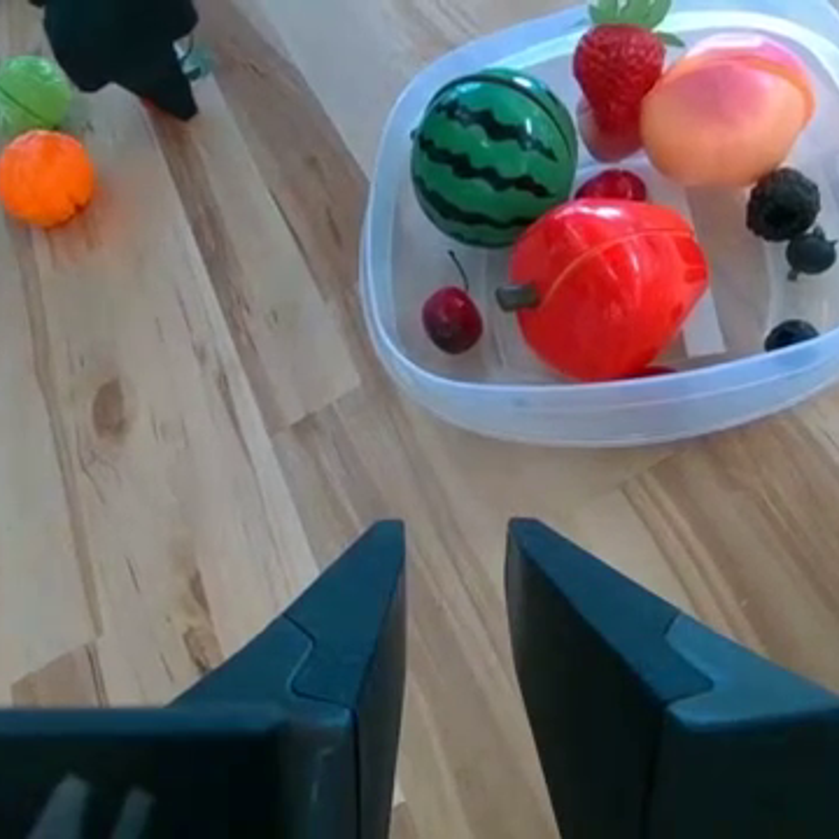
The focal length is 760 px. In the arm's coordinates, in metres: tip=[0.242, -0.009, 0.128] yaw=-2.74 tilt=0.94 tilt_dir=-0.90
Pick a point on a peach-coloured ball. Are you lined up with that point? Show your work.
Peach-coloured ball: at (716, 113)
Going straight down, the gripper lands at: (588, 713)
Error right in the image ≈ 0.072 m
Error up in the image ≈ 0.182 m
Image right, in the arm's axes = (cos(yaw), sin(yaw)) = (cos(-2.74), sin(-2.74)) = (-0.920, -0.391)
Image up, in the arm's axes = (-sin(yaw), cos(yaw)) = (0.391, -0.920)
Move = error right × image right + error up × image up = 0.072 × (-0.920, -0.391) + 0.182 × (0.391, -0.920) = (0.005, -0.196) m
Goal = tip + move = (0.242, -0.009) + (0.005, -0.196) = (0.247, -0.205) m
Distance to move = √(0.005² + (-0.196)²) = 0.196 m
Lined up (within 0.02 m)? 0.196 ≥ 0.02, so no
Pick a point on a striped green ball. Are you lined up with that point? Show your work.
Striped green ball: at (492, 154)
Going straight down, the gripper lands at: (588, 713)
Error right in the image ≈ -0.004 m
Error up in the image ≈ 0.183 m
Image right, in the arm's axes = (cos(yaw), sin(yaw)) = (cos(-2.74), sin(-2.74)) = (-0.920, -0.391)
Image up, in the arm's axes = (-sin(yaw), cos(yaw)) = (0.391, -0.920)
Move = error right × image right + error up × image up = -0.004 × (-0.920, -0.391) + 0.183 × (0.391, -0.920) = (0.075, -0.167) m
Goal = tip + move = (0.242, -0.009) + (0.075, -0.167) = (0.317, -0.176) m
Distance to move = √(0.075² + (-0.167)²) = 0.183 m
Lined up (within 0.02 m)? 0.183 ≥ 0.02, so no
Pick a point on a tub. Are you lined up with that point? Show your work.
Tub: at (739, 290)
Going straight down, the gripper lands at: (588, 713)
Error right in the image ≈ 0.071 m
Error up in the image ≈ 0.140 m
Image right, in the arm's axes = (cos(yaw), sin(yaw)) = (cos(-2.74), sin(-2.74)) = (-0.920, -0.391)
Image up, in the arm's axes = (-sin(yaw), cos(yaw)) = (0.391, -0.920)
Move = error right × image right + error up × image up = 0.071 × (-0.920, -0.391) + 0.140 × (0.391, -0.920) = (-0.011, -0.157) m
Goal = tip + move = (0.242, -0.009) + (-0.011, -0.157) = (0.231, -0.166) m
Distance to move = √((-0.011)² + (-0.157)²) = 0.157 m
Lined up (within 0.02 m)? 0.157 ≥ 0.02, so no
